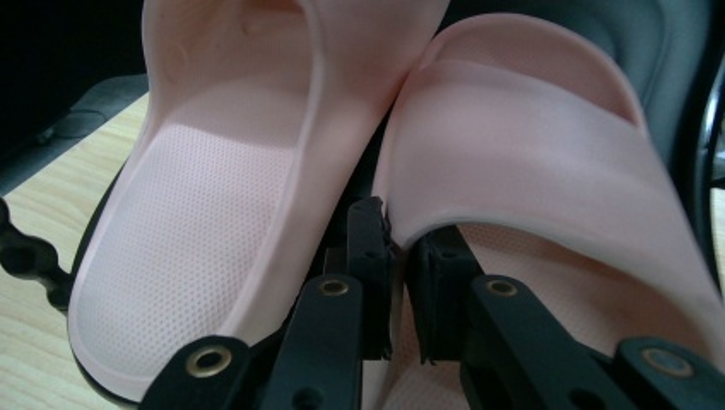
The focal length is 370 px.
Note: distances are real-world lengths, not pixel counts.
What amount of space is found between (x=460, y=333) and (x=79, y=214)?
0.401 metres

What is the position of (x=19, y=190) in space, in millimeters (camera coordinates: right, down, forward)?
(-345, -14, 372)

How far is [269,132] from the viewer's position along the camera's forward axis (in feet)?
0.549

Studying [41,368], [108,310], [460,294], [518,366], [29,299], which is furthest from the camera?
[29,299]

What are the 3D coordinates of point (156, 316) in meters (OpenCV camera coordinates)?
(-0.073, 0.040, 0.131)

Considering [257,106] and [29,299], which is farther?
[29,299]

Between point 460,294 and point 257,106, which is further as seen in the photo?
point 257,106

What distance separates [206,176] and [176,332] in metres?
0.066

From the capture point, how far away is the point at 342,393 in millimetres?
47

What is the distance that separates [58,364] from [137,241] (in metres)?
0.195

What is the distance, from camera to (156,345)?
0.118 m

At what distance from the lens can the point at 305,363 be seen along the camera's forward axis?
0.170ft

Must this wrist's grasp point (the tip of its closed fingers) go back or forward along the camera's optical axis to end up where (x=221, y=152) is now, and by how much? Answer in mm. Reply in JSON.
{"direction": "forward", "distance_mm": 51}

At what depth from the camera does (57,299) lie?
0.163m

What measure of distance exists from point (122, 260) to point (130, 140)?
0.346 meters

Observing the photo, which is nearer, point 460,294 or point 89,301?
point 460,294

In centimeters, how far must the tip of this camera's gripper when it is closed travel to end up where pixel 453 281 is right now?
4.0

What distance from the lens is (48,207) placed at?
35.7 centimetres

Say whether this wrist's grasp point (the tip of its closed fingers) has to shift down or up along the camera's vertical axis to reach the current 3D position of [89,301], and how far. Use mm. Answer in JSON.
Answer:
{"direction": "down", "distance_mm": 30}

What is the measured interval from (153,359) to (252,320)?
3.2cm

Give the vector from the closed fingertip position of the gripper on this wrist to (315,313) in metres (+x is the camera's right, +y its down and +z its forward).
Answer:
(-0.017, 0.012, -0.050)

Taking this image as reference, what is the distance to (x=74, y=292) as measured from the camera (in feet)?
0.460

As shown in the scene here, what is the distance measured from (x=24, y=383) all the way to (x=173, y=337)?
0.228 m

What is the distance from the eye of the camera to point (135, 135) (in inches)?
17.00

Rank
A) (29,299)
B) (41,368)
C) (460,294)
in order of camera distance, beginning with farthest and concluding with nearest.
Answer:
1. (29,299)
2. (41,368)
3. (460,294)

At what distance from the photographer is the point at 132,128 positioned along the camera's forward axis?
44.0cm

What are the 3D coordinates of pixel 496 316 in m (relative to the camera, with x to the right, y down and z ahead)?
(0.022, 0.018, 0.061)
